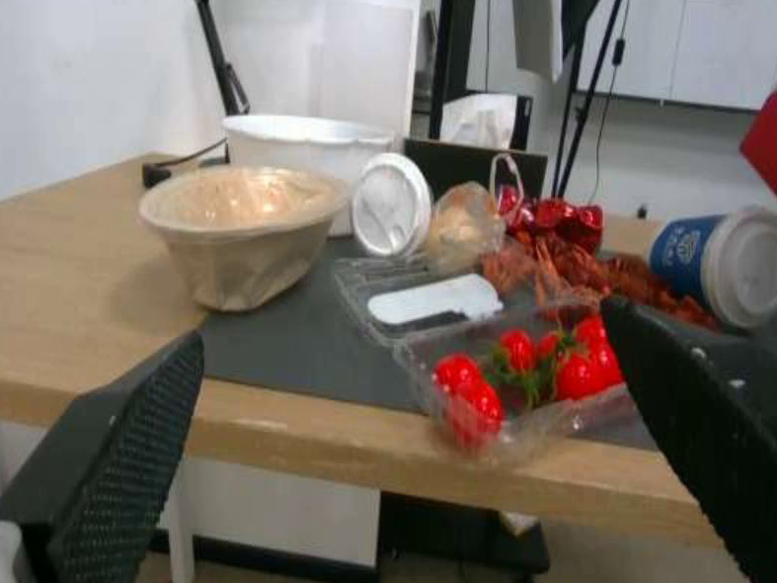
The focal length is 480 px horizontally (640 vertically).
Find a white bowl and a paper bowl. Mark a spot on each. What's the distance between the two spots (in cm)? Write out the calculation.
White bowl: at (304, 143), depth ≈ 49.6 cm
Paper bowl: at (240, 228), depth ≈ 31.6 cm
Gap across the image ≈ 8.6 cm
Depth gap = 49.6 − 31.6 = 18.0 cm
Distance = √(gap across the image² + depth gap²) = √(8.6² + 18.0²) = 19.9 cm
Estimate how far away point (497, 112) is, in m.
0.758
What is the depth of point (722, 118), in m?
2.694
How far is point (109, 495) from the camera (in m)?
0.079
